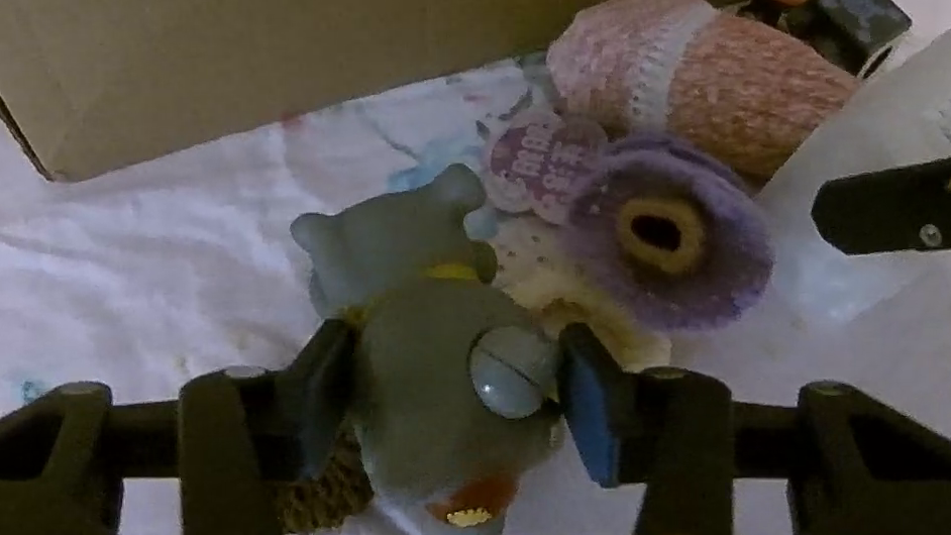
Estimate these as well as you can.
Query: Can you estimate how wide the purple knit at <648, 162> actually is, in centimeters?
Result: 5.0 cm
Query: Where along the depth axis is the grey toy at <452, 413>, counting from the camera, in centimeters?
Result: 12.0 cm
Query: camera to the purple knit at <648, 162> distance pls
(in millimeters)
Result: 171 mm
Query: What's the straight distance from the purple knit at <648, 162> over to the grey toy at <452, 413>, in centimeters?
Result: 8.0 cm
